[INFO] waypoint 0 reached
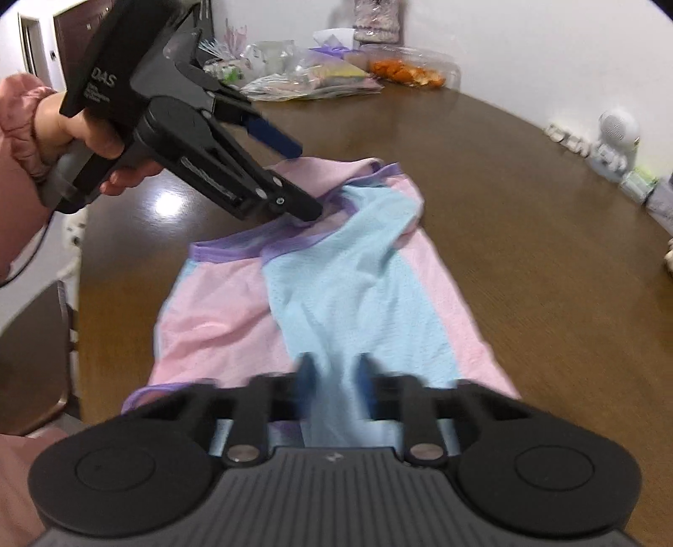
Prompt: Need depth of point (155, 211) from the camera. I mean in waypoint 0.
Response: About 296 millimetres.

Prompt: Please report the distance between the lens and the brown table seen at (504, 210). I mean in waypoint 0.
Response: About 288 millimetres.

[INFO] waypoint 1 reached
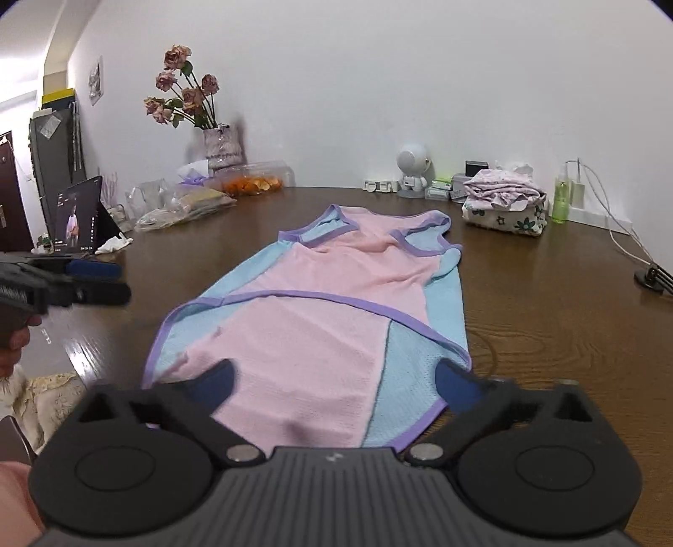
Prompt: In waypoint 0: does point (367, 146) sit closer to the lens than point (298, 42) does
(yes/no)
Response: yes

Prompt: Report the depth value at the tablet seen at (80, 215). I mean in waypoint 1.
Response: Maybe 593 millimetres.

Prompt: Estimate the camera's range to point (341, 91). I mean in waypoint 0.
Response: 530 millimetres from the camera.

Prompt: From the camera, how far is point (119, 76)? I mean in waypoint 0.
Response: Looks like 103 millimetres.

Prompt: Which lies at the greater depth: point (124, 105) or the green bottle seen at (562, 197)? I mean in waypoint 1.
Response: Point (124, 105) is further away.

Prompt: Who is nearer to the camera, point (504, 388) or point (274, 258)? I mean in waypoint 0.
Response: Point (504, 388) is closest.

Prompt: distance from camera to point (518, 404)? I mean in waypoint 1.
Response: 71 millimetres or so.

